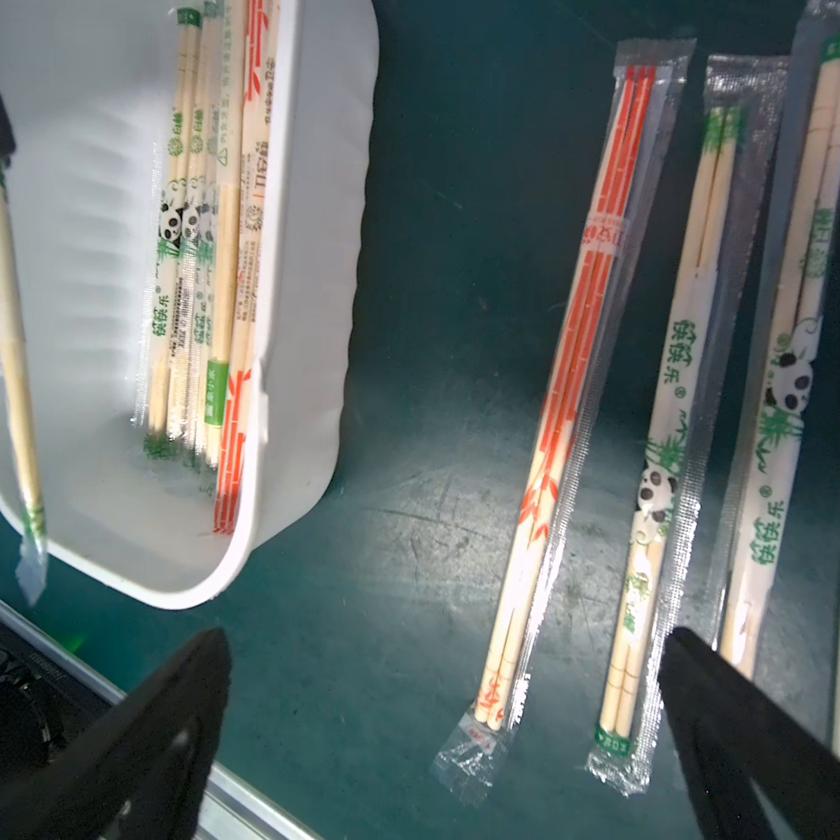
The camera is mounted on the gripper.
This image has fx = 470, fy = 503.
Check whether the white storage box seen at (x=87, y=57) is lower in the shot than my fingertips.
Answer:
no
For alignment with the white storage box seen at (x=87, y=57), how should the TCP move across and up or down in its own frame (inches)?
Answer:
left 6.3 in, up 4.9 in
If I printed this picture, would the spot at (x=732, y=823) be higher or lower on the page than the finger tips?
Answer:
lower
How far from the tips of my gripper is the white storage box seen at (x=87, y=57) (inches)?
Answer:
11.0 in
